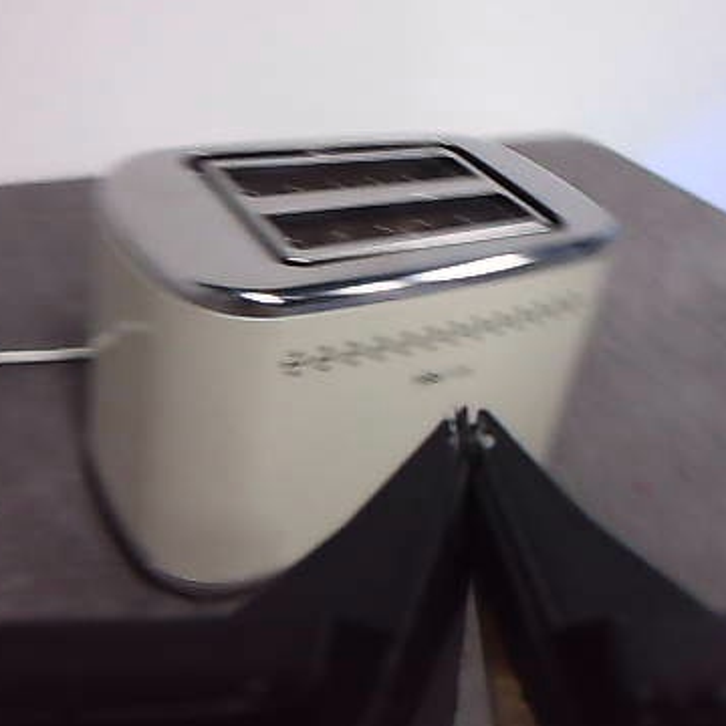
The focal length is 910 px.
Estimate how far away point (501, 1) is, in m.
1.007
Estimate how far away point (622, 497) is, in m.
0.573
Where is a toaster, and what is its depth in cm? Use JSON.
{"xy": [307, 301], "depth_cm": 36.6}
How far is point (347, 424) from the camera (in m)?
0.409
